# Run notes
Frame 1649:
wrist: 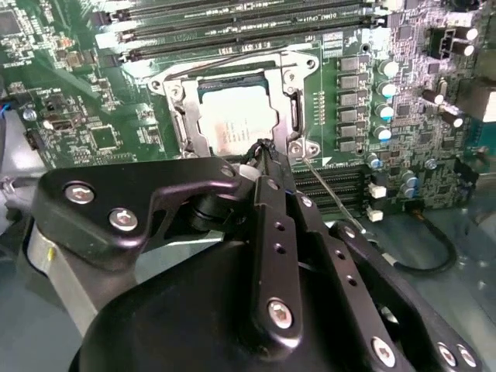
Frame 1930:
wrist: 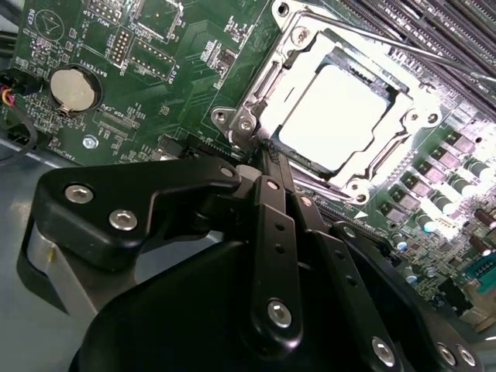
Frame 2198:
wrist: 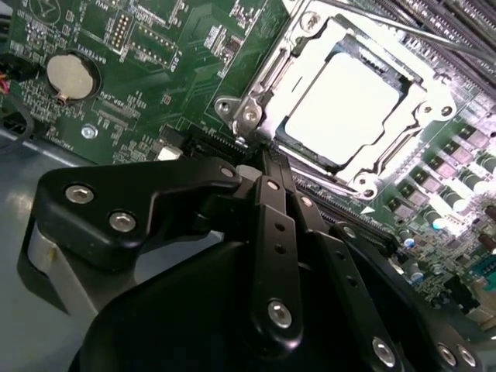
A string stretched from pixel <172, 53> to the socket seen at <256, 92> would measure 4.2 cm.
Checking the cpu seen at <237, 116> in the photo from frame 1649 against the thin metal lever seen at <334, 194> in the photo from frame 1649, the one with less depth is the cpu.
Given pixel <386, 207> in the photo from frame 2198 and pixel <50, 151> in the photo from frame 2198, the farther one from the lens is pixel <386, 207> in the photo from frame 2198.
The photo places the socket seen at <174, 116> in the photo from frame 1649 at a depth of 19.5 cm.
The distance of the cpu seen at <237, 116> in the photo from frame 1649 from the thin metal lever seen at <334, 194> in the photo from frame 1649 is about 9.3 cm.
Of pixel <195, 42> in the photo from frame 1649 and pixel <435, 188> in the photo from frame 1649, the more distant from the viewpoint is pixel <435, 188> in the photo from frame 1649.
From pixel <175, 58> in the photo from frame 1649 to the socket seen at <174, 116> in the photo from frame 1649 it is 3.5 cm.
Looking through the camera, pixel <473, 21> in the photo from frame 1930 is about 13.6 cm away.
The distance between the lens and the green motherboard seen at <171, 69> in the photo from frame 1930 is 14.6 cm.
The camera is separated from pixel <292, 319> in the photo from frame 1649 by 6.5 cm.
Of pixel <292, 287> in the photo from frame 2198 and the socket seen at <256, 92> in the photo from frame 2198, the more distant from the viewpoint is the socket seen at <256, 92> in the photo from frame 2198.
